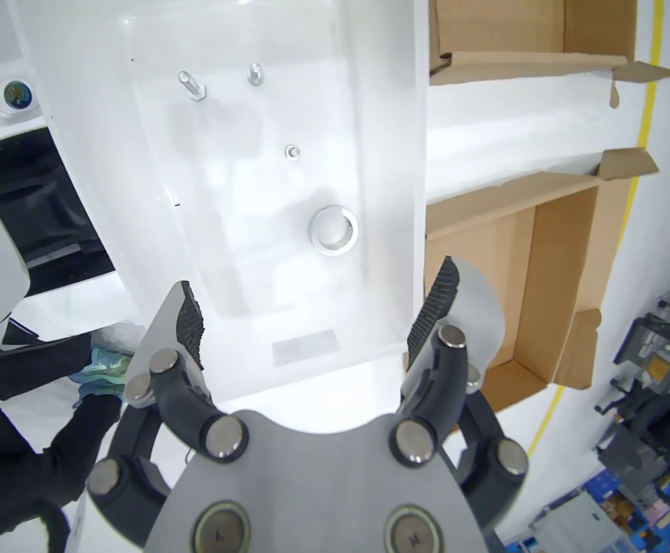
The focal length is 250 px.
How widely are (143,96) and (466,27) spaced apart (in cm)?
28.8

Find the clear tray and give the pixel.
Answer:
(382, 131)

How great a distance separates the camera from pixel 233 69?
19.2 centimetres

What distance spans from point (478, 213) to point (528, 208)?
6.13 inches

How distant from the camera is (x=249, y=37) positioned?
0.185m

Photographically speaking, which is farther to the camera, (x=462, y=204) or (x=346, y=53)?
(x=462, y=204)

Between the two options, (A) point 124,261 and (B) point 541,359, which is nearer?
(A) point 124,261

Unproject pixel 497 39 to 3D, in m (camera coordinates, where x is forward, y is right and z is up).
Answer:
(0.219, 0.170, 0.223)

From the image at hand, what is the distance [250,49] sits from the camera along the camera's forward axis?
7.42 inches

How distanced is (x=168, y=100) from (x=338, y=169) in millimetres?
149

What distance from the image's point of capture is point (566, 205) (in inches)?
10.67

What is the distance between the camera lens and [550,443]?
234.7cm

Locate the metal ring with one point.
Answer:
(333, 230)

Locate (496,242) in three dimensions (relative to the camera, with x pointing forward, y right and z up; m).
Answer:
(0.314, 0.225, 0.034)

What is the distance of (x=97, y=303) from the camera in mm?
563

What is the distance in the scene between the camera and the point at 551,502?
127.36 inches

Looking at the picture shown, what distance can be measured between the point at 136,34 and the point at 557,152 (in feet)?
1.464

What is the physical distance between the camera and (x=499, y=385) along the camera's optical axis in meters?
0.384

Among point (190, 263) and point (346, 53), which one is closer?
point (346, 53)
